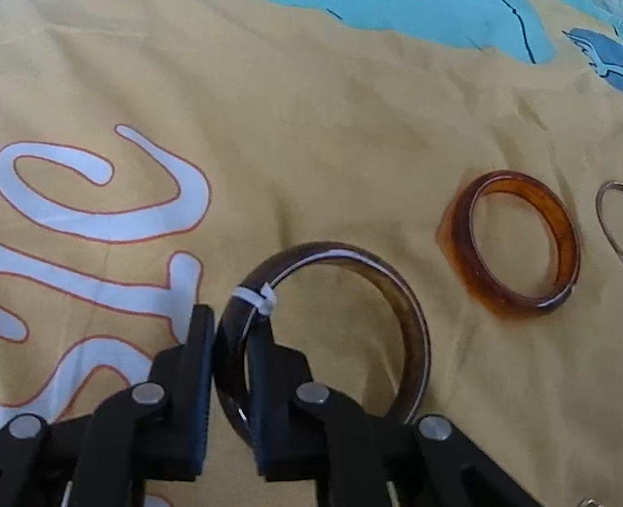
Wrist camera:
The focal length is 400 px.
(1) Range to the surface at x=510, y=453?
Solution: 5.2 inches
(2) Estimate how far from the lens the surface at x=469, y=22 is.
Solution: 10.6 inches
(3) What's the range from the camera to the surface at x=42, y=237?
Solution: 5.4 inches
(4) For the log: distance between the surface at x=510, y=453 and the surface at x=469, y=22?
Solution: 11.7 inches
